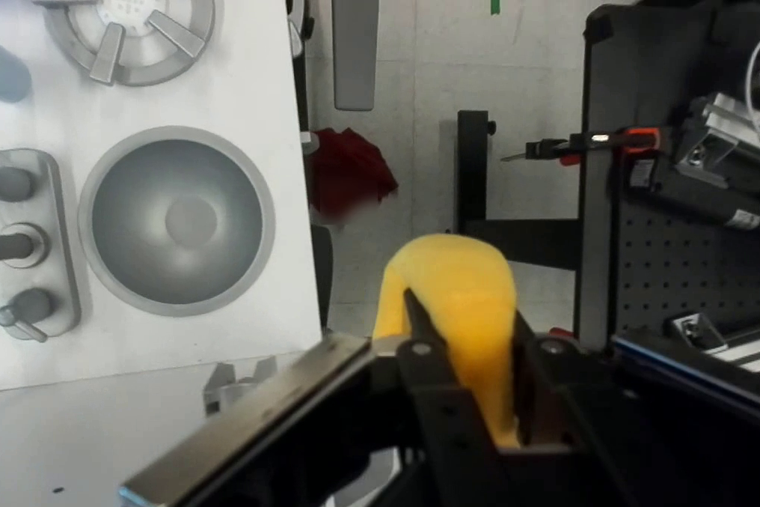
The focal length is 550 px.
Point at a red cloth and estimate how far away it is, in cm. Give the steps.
Pixel: (352, 177)
Edge pixels: (325, 129), (359, 204)
Span in the image = √((359 − 325)² + (204 − 129)²) = 82 px
True span ≈ 20.0 cm
Distance from the camera = focal length × true span ÷ span in the image = 550 × 20.0 ÷ 82 = 134.1 cm
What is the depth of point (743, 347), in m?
0.650
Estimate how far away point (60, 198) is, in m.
0.450
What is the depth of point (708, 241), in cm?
67.5
